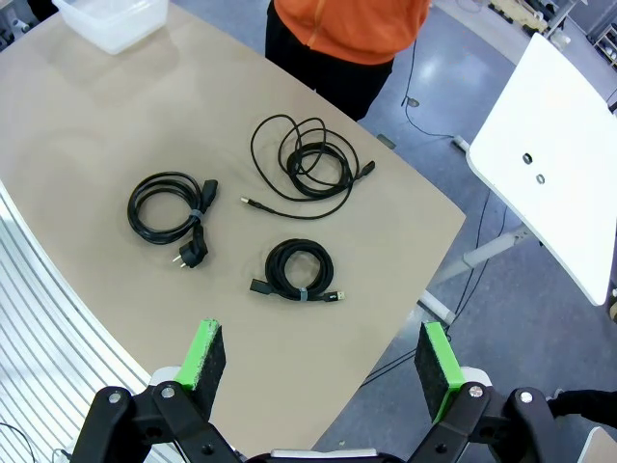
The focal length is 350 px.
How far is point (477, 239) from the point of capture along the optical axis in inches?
69.05

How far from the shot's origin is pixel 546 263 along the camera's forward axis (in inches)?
71.17

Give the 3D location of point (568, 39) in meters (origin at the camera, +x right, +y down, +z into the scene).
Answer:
(3.246, -2.514, 2.947)

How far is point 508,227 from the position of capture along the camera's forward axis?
183.9cm

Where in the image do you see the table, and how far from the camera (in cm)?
(97, 115), 57.8 cm

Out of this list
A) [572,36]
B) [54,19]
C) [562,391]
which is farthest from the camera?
[572,36]

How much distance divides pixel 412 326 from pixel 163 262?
127.4 centimetres

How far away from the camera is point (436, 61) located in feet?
7.483

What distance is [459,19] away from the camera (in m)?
2.719

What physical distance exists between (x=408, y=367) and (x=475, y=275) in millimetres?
602

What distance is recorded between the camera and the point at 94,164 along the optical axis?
0.543 metres

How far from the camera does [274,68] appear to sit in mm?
704

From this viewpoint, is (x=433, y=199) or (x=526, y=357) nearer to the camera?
(x=433, y=199)

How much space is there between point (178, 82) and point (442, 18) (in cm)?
303.3

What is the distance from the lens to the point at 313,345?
522mm

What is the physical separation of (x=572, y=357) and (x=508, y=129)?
5.542 feet

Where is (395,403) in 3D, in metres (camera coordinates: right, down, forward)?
(0.378, 0.719, 1.385)

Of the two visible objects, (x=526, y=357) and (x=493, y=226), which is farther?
(x=493, y=226)
